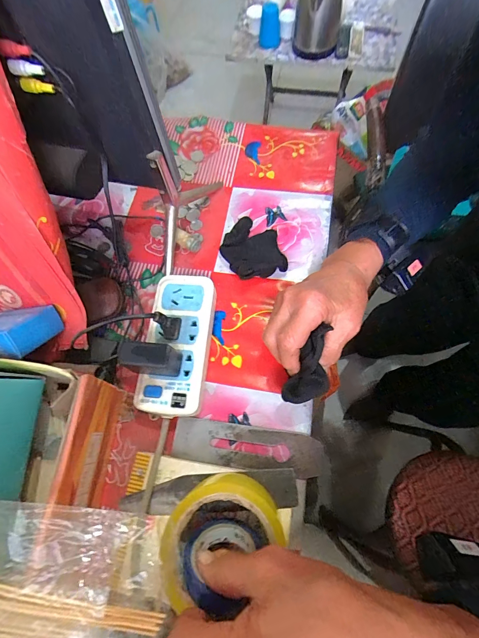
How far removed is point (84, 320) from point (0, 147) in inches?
6.77

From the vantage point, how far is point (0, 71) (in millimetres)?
231

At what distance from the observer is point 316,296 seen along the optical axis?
1.008ft

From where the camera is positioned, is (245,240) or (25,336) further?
(245,240)

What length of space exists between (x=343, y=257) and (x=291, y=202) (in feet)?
0.458

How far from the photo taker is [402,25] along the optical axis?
111.1 cm

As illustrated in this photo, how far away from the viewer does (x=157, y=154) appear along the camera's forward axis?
33.5 centimetres

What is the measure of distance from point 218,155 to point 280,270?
0.232m

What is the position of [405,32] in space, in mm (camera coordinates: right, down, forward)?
(596, -1027, 1096)

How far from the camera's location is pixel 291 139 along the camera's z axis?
49.1 cm

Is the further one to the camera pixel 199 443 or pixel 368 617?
pixel 199 443

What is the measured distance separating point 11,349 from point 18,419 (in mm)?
65

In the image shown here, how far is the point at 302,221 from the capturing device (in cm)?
43.9

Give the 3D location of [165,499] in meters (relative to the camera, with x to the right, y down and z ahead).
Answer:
(-0.074, 0.180, 0.305)

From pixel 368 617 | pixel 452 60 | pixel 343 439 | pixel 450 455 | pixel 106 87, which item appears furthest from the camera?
pixel 343 439

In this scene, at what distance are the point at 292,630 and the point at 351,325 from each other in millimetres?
243

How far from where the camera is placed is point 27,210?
0.906ft

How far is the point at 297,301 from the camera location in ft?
1.038

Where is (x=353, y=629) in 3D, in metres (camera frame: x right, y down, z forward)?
(0.063, 0.172, 0.169)

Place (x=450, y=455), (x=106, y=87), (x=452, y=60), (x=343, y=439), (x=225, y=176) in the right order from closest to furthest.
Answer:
1. (x=106, y=87)
2. (x=225, y=176)
3. (x=450, y=455)
4. (x=452, y=60)
5. (x=343, y=439)

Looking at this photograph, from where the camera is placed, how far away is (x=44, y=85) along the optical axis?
0.268 metres

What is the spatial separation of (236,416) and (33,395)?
0.671ft

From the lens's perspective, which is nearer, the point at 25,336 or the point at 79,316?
the point at 25,336
